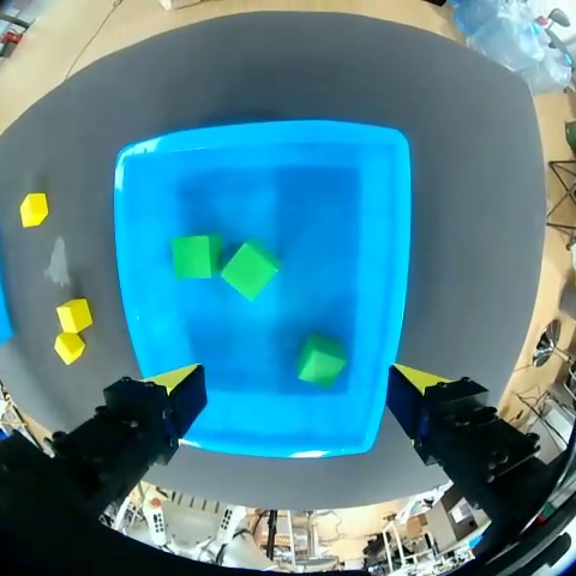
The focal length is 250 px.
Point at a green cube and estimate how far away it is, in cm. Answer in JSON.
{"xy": [253, 267], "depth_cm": 16.5}
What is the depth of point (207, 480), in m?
0.283
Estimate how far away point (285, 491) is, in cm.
28.8
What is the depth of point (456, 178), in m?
0.185
